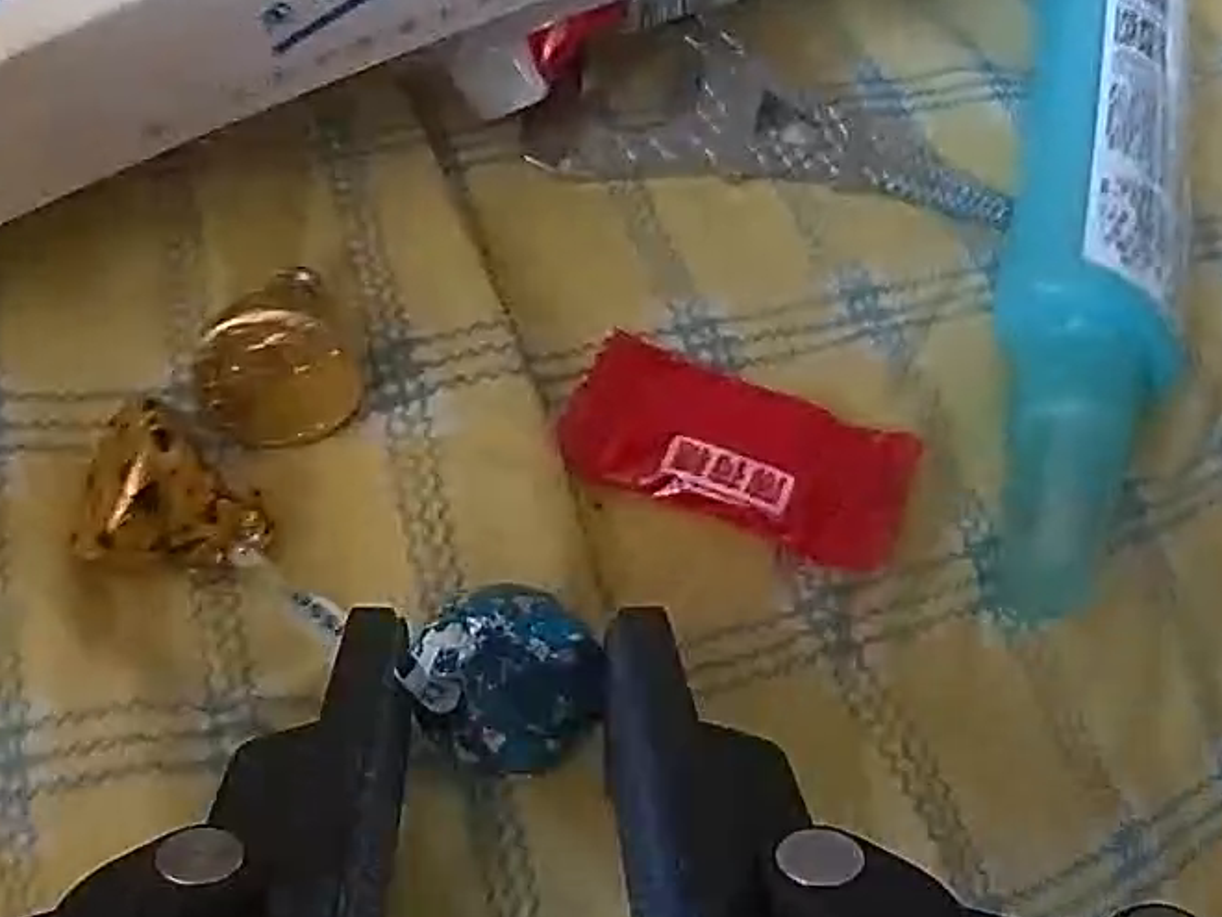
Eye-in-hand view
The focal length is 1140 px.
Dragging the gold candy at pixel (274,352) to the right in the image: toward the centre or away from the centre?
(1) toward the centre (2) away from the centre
1
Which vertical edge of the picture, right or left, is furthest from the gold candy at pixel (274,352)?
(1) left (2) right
2
